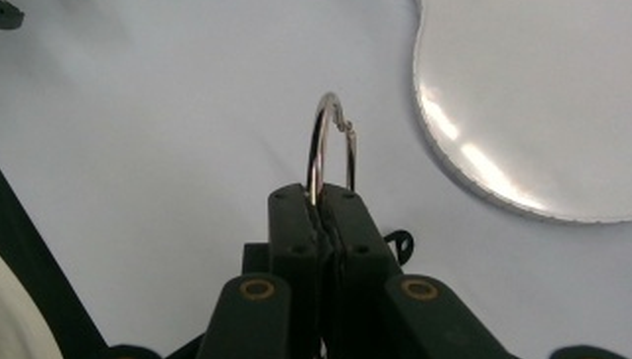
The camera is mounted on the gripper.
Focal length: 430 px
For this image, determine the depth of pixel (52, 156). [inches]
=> 11.7
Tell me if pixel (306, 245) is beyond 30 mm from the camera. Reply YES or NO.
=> YES
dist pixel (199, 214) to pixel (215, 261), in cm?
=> 3.3
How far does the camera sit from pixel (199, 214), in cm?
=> 27.3
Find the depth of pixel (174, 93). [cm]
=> 29.0
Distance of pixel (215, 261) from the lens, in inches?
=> 10.5
